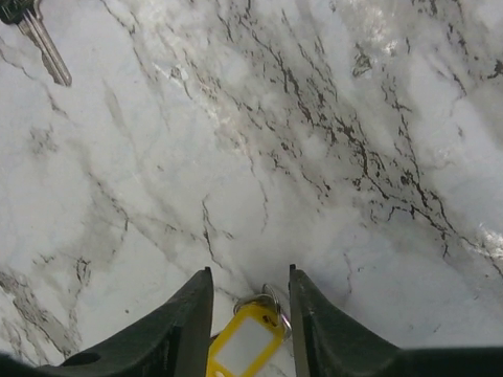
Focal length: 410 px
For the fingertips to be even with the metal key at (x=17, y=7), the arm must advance 4 inches.
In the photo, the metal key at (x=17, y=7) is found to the left of the gripper.
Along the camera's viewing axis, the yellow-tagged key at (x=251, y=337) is 7 inches out.
